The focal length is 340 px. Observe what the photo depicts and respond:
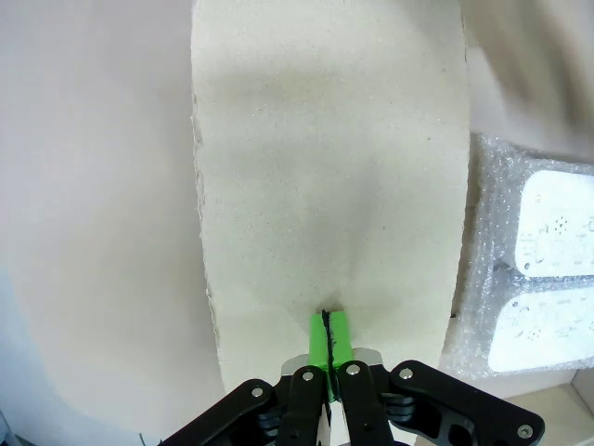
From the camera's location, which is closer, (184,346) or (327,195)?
(327,195)

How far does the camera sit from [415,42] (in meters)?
0.113

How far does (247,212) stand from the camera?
0.134m

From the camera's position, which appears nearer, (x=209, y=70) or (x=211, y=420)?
(x=211, y=420)

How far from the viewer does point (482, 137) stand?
22.1 cm

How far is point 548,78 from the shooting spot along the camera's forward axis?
0.649 ft

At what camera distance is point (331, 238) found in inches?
5.32

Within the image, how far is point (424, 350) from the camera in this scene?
15.0 centimetres

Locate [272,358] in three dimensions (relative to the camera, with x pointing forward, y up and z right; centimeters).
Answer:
(15.2, -6.2, -1.1)

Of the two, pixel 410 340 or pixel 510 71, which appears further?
pixel 510 71

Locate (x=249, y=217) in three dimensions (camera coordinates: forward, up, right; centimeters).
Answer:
(13.4, 0.4, -1.8)

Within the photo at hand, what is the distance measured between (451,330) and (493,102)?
19.5 cm

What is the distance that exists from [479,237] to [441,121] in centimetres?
16.0

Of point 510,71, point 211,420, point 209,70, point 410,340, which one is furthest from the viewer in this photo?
point 510,71

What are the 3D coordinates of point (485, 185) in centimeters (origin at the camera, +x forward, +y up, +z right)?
(23.1, 3.2, 14.8)

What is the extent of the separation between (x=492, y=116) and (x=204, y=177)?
21.3cm

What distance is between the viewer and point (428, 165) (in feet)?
0.413

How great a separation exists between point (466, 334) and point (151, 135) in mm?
321

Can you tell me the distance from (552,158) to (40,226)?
49.0 cm

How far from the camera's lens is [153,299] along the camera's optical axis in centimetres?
29.1

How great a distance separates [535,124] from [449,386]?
231 mm

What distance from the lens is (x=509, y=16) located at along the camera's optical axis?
0.615 feet

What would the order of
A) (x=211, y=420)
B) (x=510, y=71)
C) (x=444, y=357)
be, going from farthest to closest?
(x=444, y=357)
(x=510, y=71)
(x=211, y=420)
